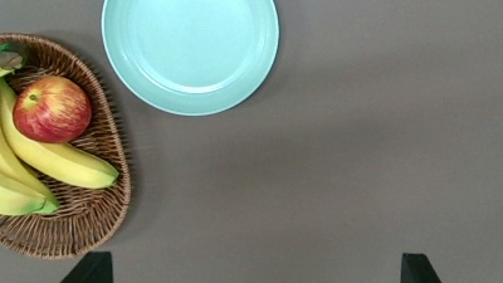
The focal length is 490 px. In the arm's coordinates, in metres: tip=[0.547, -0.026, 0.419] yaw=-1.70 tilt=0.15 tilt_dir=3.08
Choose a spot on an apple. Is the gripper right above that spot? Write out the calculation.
Apple: at (52, 112)
Going straight down, the gripper lands at: (276, 50)
Error right in the picture ~ -0.236 m
Error up in the picture ~ -0.051 m
Picture right, in the arm's axes = (cos(yaw), sin(yaw)) = (cos(-1.70), sin(-1.70)) = (-0.129, -0.992)
Picture up, in the arm's axes = (-sin(yaw), cos(yaw)) = (0.992, -0.129)
Move = error right * picture right + error up * picture up = -0.236 * (-0.129, -0.992) + (-0.051) * (0.992, -0.129) = (-0.020, 0.241) m
New position = tip + move = (0.547, -0.026) + (-0.020, 0.241) = (0.527, 0.215) m
Length of the move = sqrt((-0.020)**2 + 0.241**2) = 0.242 m
Lined up (within 0.02 m)? 0.242 >= 0.02, so no
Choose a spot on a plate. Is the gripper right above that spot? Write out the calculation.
Plate: at (189, 18)
Going straight down, the gripper lands at: (276, 50)
Error right in the picture ~ -0.100 m
Error up in the picture ~ 0.036 m
Picture right, in the arm's axes = (cos(yaw), sin(yaw)) = (cos(-1.70), sin(-1.70)) = (-0.129, -0.992)
Picture up, in the arm's axes = (-sin(yaw), cos(yaw)) = (0.992, -0.129)
Move = error right * picture right + error up * picture up = -0.100 * (-0.129, -0.992) + 0.036 * (0.992, -0.129) = (0.049, 0.095) m
New position = tip + move = (0.547, -0.026) + (0.049, 0.095) = (0.596, 0.069) m
Length of the move = sqrt(0.049**2 + 0.095**2) = 0.107 m
Lined up (within 0.02 m)? 0.107 >= 0.02, so no
